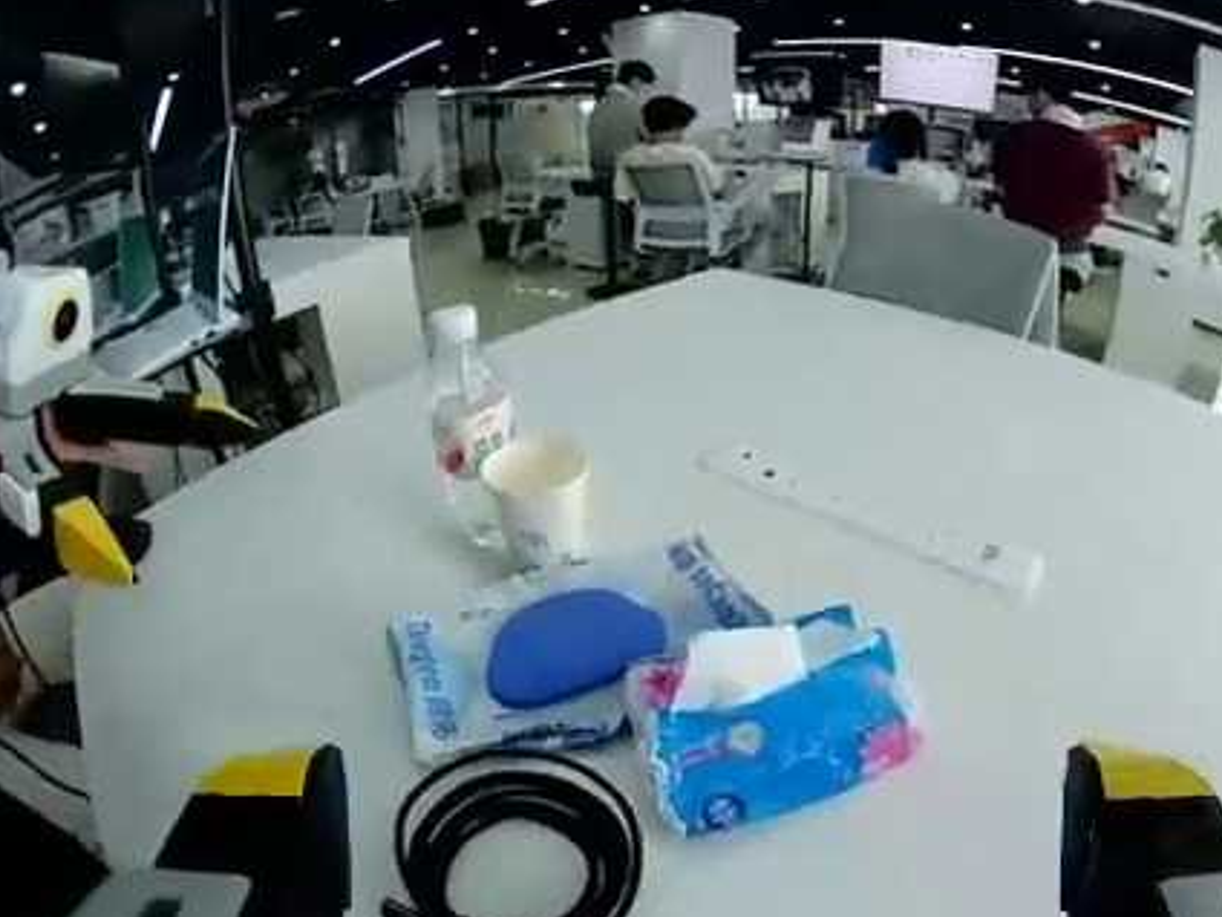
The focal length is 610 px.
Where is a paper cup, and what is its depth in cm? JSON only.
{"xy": [554, 459], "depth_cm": 42.1}
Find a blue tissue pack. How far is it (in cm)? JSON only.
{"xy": [759, 759], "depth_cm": 27.5}
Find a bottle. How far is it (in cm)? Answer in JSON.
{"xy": [471, 402], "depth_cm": 39.7}
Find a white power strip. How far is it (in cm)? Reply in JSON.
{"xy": [1001, 566], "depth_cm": 42.5}
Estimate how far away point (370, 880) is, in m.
0.229
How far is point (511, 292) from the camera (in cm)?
390.0
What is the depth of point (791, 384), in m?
0.704
